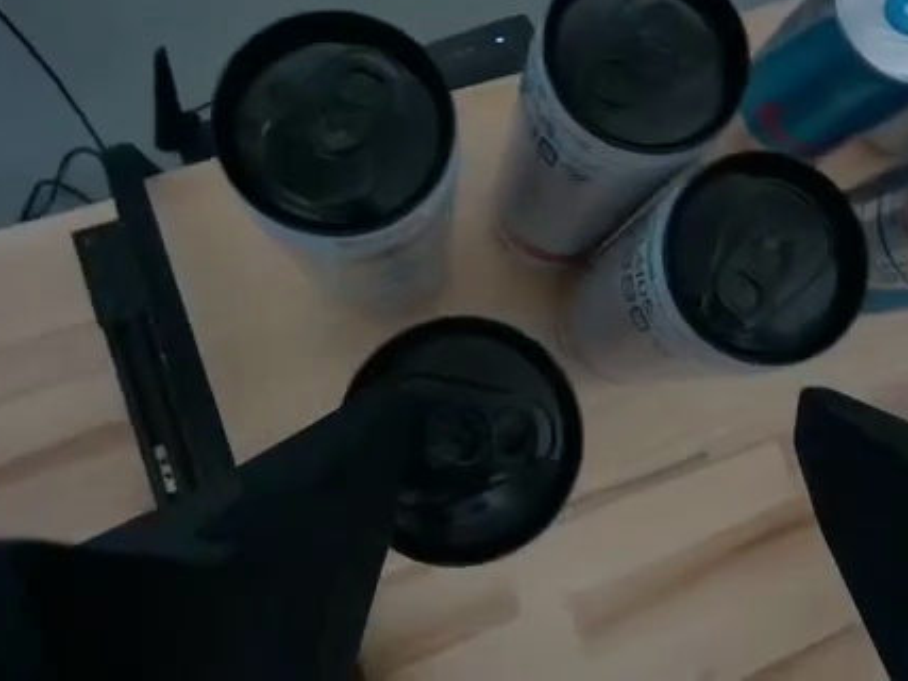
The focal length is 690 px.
Query: How much should the hand move in the plane normal to the approach direction to point right at the canned beverage at pixel (639,56)?
Result: 0.4 inches right, then 2.2 inches up
Query: The can at pixel (334,113): lateral and vertical shift needed to align the TCP?
Result: 2.4 inches left, then 1.7 inches up
Query: Determine the axial distance between the fingertips and the canned beverage at pixel (639,56).
Result: Roughly 3.4 inches
Query: How much more forward travel do the fingers need to be level with the can at pixel (334,113)?
Result: Roughly 2.6 inches
